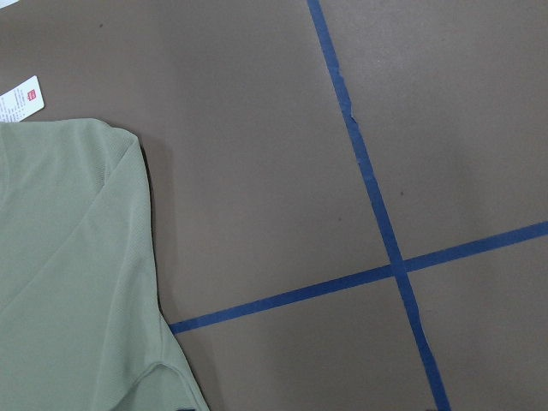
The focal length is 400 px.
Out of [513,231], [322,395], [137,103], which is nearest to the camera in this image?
[513,231]

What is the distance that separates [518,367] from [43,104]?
516mm

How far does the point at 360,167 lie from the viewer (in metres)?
0.337

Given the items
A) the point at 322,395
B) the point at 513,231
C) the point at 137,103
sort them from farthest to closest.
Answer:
1. the point at 137,103
2. the point at 322,395
3. the point at 513,231

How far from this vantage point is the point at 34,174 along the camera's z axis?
0.430 m

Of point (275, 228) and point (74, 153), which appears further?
point (74, 153)

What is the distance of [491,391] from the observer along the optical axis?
0.981 ft

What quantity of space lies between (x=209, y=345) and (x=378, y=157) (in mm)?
225

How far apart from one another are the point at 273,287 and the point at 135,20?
1.008 ft

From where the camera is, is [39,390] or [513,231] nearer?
[513,231]

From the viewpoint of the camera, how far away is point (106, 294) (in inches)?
15.33

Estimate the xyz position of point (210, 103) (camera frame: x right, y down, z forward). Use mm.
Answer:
(-62, -97, 380)

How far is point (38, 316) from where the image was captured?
0.411 m

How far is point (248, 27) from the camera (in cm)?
37.5

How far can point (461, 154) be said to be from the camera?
316 millimetres

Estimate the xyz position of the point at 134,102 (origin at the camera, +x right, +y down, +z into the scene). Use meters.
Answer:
(-0.143, -0.104, 0.404)

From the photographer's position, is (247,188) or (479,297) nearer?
(479,297)

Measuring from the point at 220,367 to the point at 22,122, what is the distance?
1.123 feet

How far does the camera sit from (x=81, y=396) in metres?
0.391

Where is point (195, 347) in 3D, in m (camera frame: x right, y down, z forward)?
(-0.073, 0.132, 0.366)

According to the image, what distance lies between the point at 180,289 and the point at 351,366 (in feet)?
0.553

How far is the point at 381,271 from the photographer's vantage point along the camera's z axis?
0.327 m

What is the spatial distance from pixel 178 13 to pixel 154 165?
155mm
